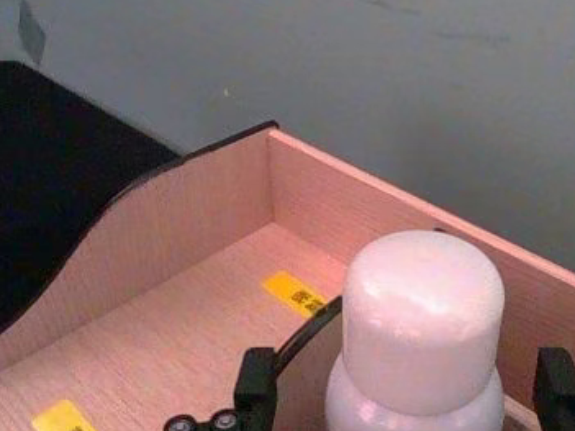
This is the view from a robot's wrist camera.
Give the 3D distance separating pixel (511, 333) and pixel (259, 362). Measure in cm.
Looks like 12.9 centimeters.

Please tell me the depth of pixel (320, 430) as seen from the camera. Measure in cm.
That's 23.8 centimeters.

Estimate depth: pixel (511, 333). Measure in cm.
24.6 centimeters or so.

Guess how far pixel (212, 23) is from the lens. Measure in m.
The camera is 0.474 meters from pixel (212, 23).

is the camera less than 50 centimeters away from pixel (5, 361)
yes

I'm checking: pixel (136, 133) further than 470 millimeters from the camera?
yes

